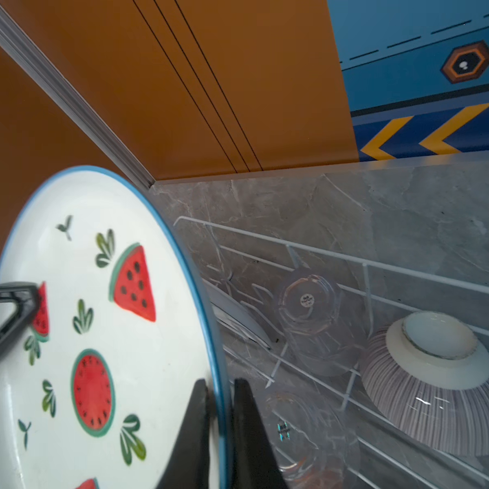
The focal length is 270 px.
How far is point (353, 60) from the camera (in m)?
0.37
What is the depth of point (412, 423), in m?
0.21
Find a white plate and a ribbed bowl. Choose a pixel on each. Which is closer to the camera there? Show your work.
White plate: pixel (88, 391), depth ~ 14.7 cm
Ribbed bowl: pixel (465, 421), depth ~ 19.5 cm
Comparison: 14.7 < 19.5
Closer: white plate
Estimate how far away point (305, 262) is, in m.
0.42
